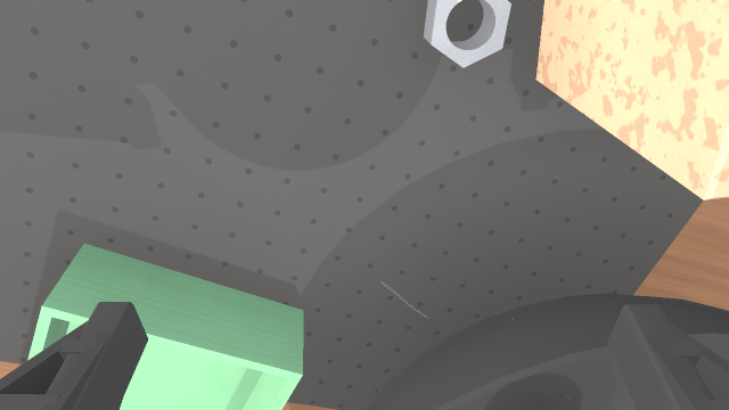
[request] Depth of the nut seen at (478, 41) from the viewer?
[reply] 13.5 cm.
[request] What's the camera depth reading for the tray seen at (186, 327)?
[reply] 15.2 cm.
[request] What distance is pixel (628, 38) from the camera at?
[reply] 10.1 cm.
